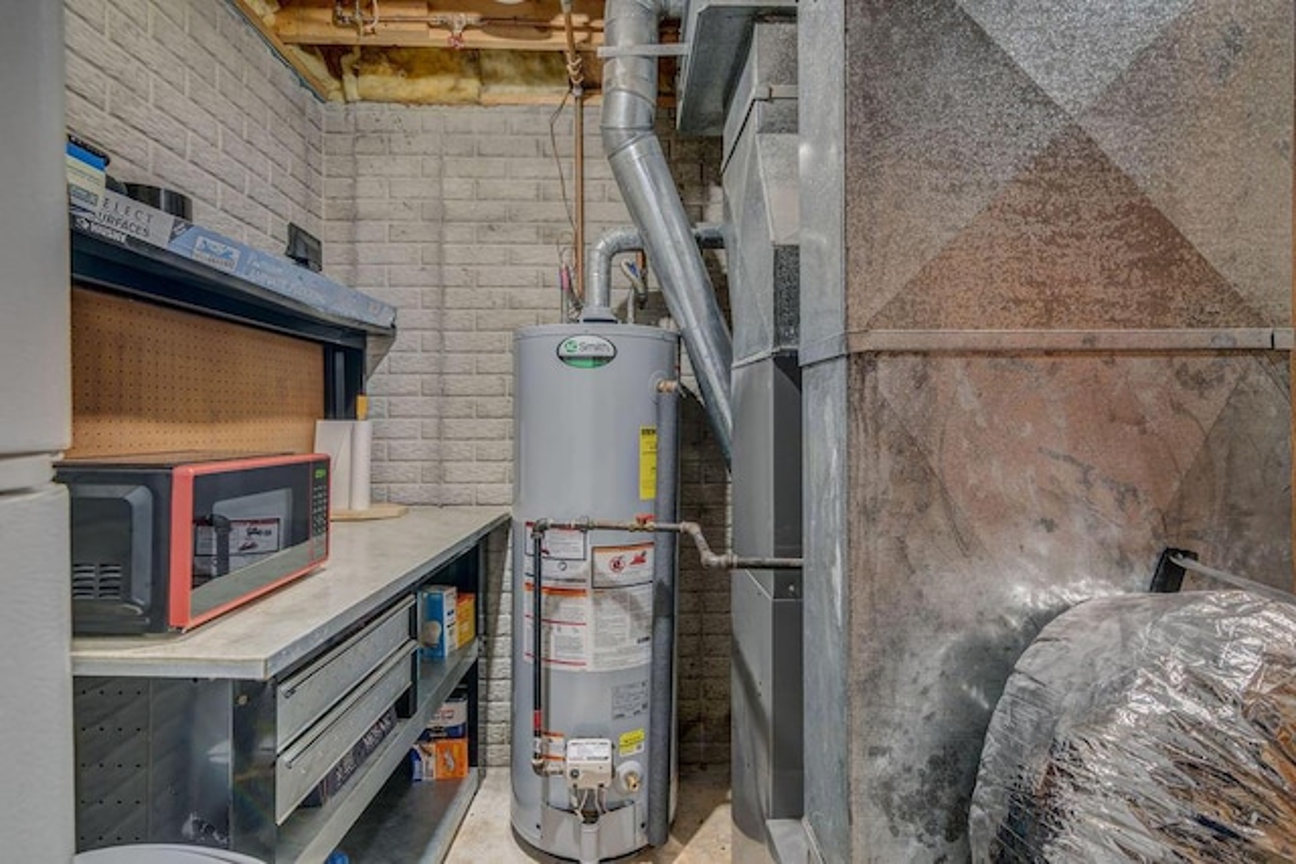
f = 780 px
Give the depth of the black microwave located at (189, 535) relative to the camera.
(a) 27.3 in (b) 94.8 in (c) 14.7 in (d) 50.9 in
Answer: d
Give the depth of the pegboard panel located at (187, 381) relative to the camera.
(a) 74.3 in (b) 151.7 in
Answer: a
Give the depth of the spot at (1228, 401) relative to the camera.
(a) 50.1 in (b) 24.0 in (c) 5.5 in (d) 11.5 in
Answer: a
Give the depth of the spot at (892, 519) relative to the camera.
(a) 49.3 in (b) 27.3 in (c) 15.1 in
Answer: a
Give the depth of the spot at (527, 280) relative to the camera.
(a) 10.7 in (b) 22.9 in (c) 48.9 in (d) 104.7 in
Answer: d
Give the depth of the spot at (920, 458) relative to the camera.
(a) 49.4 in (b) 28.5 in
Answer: a
